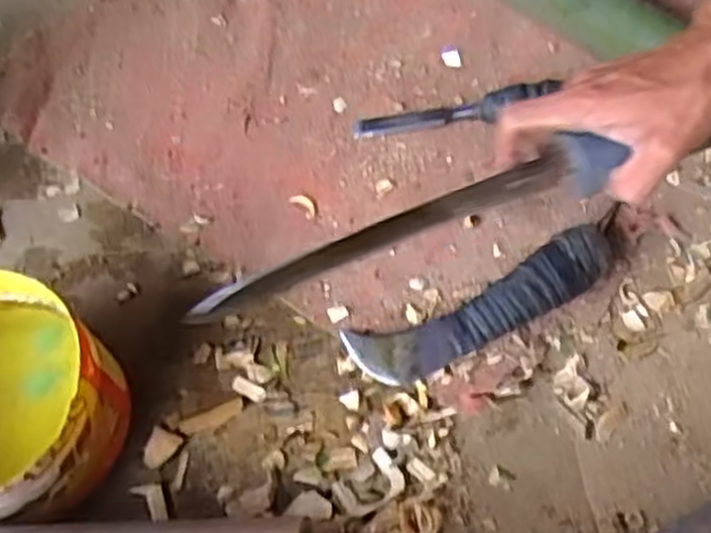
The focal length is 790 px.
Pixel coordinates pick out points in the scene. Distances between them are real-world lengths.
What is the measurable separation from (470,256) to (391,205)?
86mm

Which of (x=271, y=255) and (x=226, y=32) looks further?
(x=226, y=32)

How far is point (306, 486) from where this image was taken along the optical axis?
565mm

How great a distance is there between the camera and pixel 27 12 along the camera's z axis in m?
0.83

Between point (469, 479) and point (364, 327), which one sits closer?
point (469, 479)

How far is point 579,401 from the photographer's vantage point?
564 millimetres

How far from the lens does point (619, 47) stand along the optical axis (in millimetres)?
628

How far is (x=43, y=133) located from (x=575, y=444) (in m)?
0.53

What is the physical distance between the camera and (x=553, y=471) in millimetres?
552

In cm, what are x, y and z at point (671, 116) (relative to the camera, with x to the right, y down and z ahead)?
(15.8, -7.5, 38.0)

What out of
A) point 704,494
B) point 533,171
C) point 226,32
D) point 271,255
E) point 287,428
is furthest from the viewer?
point 226,32

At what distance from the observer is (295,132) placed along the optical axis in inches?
27.81

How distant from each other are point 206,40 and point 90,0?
5.36 inches

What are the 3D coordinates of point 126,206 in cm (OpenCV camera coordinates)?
(-19.2, -5.2, 69.4)

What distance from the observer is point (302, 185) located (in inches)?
26.70

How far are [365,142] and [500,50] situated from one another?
0.517ft

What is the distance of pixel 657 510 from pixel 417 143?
0.34 metres

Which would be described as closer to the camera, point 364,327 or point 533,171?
point 533,171

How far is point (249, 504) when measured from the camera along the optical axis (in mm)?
564

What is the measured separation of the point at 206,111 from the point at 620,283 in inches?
15.54

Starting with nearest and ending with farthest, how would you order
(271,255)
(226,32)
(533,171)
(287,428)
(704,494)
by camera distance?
1. (533,171)
2. (704,494)
3. (287,428)
4. (271,255)
5. (226,32)

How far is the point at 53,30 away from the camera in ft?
2.63

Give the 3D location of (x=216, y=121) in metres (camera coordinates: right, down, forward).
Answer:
(-0.123, -0.132, 0.723)
